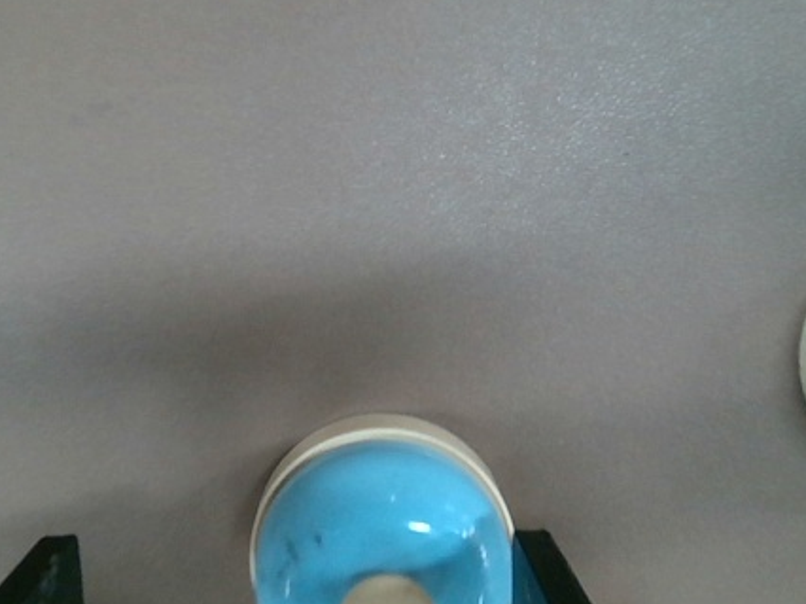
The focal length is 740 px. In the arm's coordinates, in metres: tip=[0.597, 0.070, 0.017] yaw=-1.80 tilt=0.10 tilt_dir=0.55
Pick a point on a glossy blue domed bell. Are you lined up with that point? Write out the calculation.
Glossy blue domed bell: at (383, 584)
Where the gripper would land: (296, 546)
Error right in the image ≈ 0.020 m
Error up in the image ≈ -0.001 m
Image right, in the arm's axes = (cos(yaw), sin(yaw)) = (cos(-1.80), sin(-1.80)) = (-0.227, -0.974)
Image up, in the arm's axes = (-sin(yaw), cos(yaw)) = (0.974, -0.227)
Move = error right · image right + error up · image up = 0.020 · (-0.227, -0.974) + (-0.001) · (0.974, -0.227) = (-0.006, -0.019) m
Goal = tip + move = (0.597, 0.070) + (-0.006, -0.019) = (0.591, 0.051) m
Length of the move = √((-0.006)² + (-0.019)²) = 0.01992 m
Lined up (within 0.02 m)? 0.01992 < 0.02, so yes
